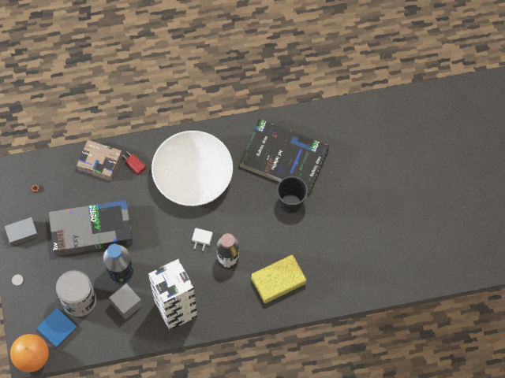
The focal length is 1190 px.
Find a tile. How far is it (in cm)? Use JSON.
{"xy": [56, 327], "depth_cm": 258.8}
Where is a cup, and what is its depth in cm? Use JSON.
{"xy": [291, 194], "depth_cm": 271.3}
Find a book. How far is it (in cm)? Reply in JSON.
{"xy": [282, 154], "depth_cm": 272.2}
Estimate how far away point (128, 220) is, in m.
2.65
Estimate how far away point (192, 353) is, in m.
3.51
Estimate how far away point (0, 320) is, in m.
3.54
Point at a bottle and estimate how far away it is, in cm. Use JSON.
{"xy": [228, 251], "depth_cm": 255.5}
